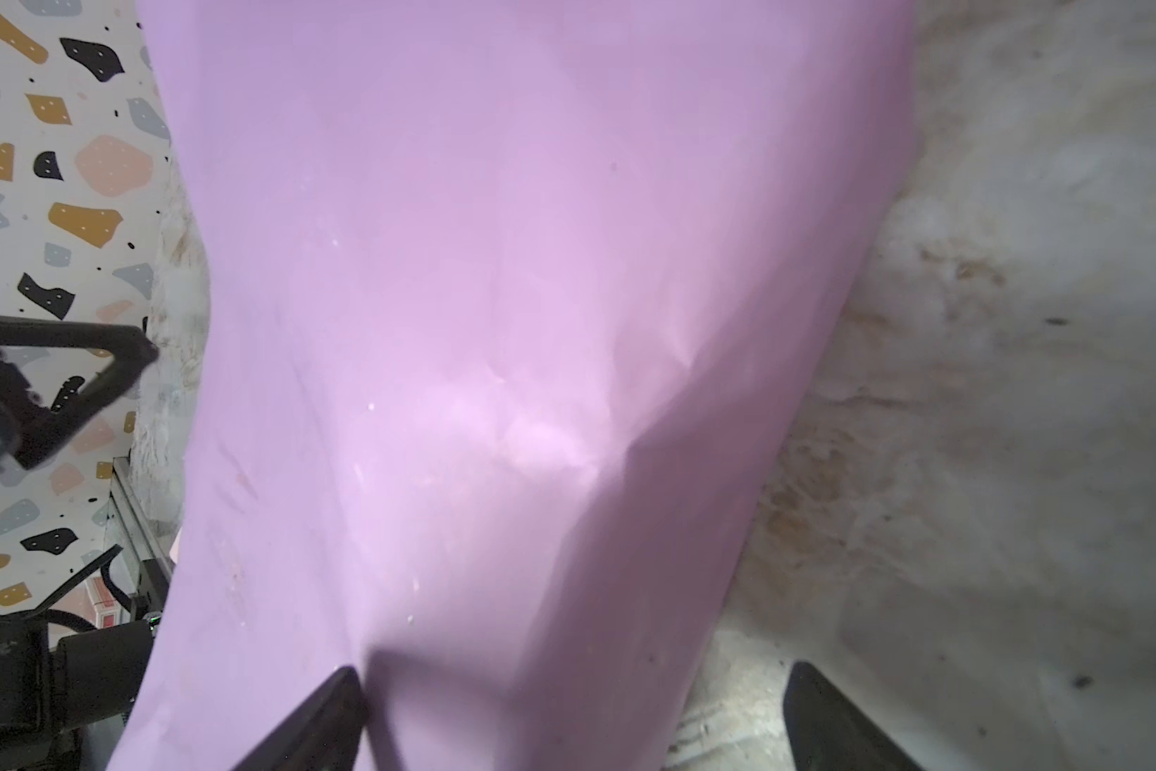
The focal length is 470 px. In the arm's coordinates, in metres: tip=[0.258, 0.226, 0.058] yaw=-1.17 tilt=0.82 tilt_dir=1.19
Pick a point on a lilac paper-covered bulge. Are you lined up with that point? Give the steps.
Lilac paper-covered bulge: at (537, 216)
Where the gripper would land if lowered vertically: (570, 689)
Error right in the picture: about 0.022 m, after correcting for the viewing angle (in raw pixels, the point is left of the landing spot)
Error up in the picture: about 0.071 m
Picture right, in the arm's axes = (cos(yaw), sin(yaw)) = (cos(-1.17), sin(-1.17)) = (0.390, -0.921)
Picture up, in the arm's axes = (-sin(yaw), cos(yaw)) = (0.921, 0.390)
Move = error right * picture right + error up * picture up = 0.022 * (0.390, -0.921) + 0.071 * (0.921, 0.390) = (0.074, 0.007) m
Goal = tip + move = (0.258, 0.226) + (0.074, 0.007) = (0.332, 0.233) m
Distance to move = sqrt(0.074^2 + 0.007^2) = 0.074 m
Lined up (within 0.02 m)? 0.074 >= 0.02, so no
